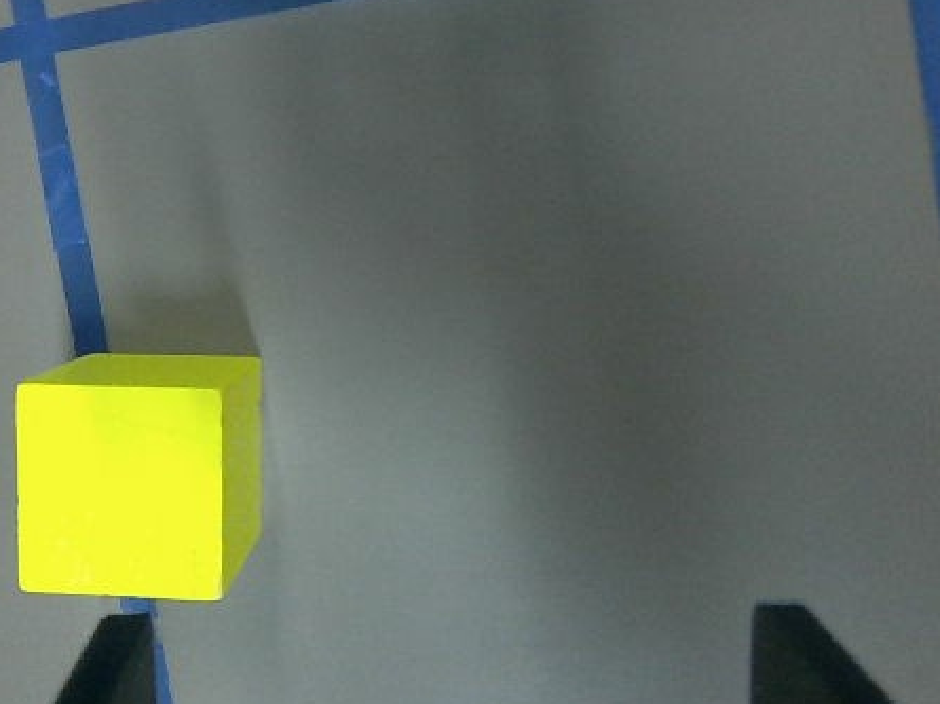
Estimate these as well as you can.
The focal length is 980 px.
Give me the side offset to the yellow block at x=138, y=478, measured from the fingertips. In m, please. 0.067m left
If the gripper moves 0.05m in the direction it points, is it still short of the yellow block at x=138, y=478, or not? Reply YES or NO. YES
how much up/down does the arm need to go, in the end effector's frame, to face the yellow block at x=138, y=478 straight on
In m, please. 0.003m up
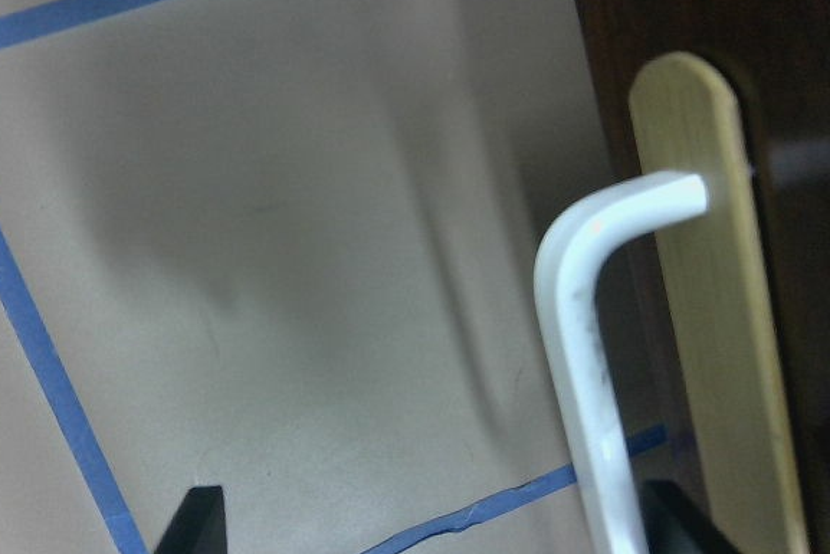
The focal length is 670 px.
Give me the side offset to the white bent rod at x=578, y=312, measured from the fingertips. In m, please. 0.035m right
how much up/down does the arm need to go, in the end effector's frame, to face the white bent rod at x=578, y=312 straight on
In m, please. 0.045m up
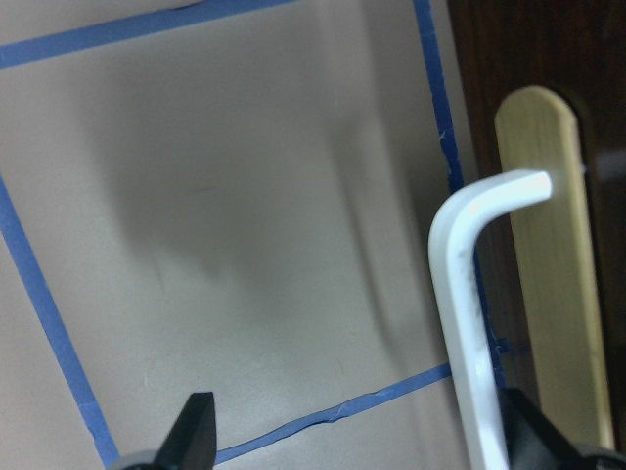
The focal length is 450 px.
Give me the side offset to the white hook at x=469, y=294, measured from the fingertips. In m, please. 0.044m right
how much up/down does the arm need to go, in the end effector's frame, to face the white hook at x=469, y=294 straight on
In m, please. 0.035m up
